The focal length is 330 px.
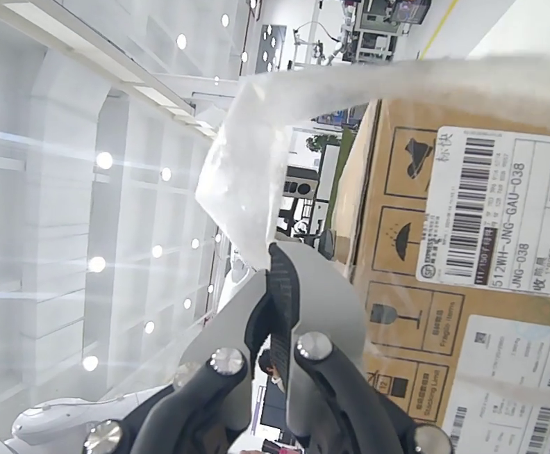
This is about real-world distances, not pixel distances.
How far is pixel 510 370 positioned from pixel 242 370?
0.515 feet

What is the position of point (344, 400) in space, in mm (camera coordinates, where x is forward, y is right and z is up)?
(69, 15, -38)

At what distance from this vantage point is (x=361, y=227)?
16.9 centimetres

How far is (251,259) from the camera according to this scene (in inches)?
4.96

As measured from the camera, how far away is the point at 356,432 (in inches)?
2.43

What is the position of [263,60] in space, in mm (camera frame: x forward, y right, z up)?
(7267, -281, 3407)

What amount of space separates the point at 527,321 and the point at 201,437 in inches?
6.63

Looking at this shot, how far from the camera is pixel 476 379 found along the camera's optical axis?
159mm

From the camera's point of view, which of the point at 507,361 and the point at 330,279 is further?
the point at 507,361

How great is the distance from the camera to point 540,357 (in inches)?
6.10

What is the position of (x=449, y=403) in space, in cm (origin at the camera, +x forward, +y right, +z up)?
(16.1, 9.2, -9.3)

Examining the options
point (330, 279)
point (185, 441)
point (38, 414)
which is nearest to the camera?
point (185, 441)

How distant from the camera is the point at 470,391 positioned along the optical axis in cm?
15.9

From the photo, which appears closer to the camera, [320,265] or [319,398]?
[319,398]

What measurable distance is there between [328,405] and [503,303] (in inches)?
5.23

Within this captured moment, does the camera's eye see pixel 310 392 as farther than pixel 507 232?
No

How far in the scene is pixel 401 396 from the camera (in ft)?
0.54

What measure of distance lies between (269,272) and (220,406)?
0.05m

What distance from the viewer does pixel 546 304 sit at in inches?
6.09

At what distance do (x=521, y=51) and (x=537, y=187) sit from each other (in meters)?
0.28

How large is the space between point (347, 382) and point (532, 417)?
16.0 centimetres

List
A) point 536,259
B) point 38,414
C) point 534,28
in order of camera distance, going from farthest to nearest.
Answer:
point 38,414, point 534,28, point 536,259

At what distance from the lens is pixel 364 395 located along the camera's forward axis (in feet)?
0.23
